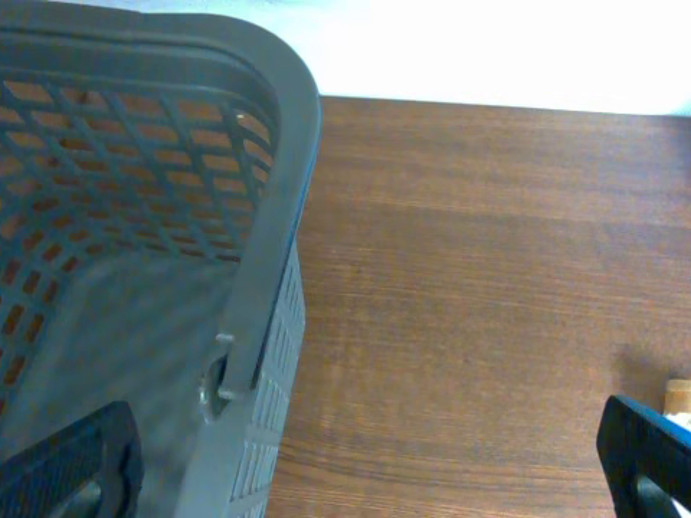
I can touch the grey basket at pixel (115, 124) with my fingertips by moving 7in left, 1in up and 9in forward.
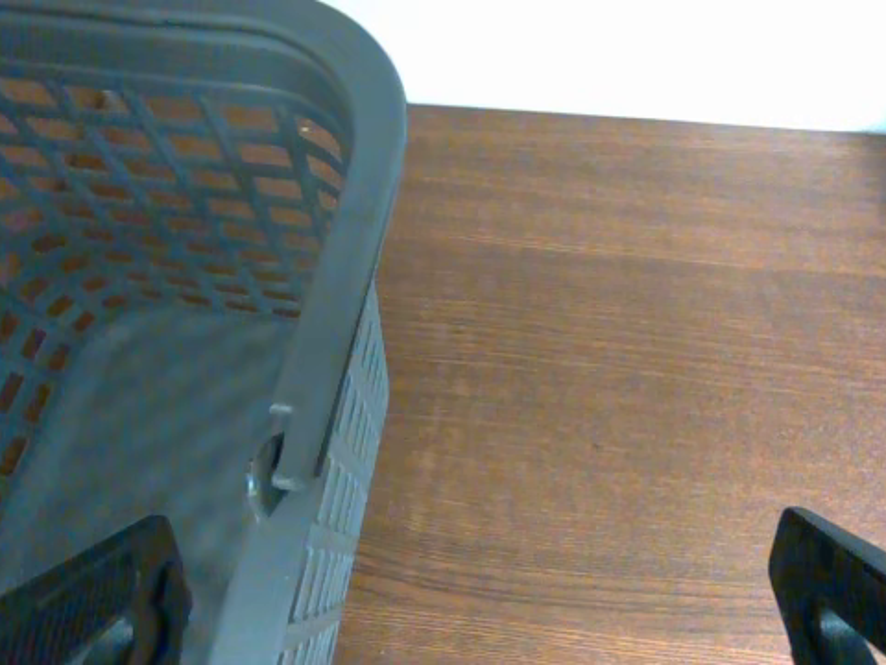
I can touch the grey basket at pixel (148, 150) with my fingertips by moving 6in left, 1in up and 9in forward.
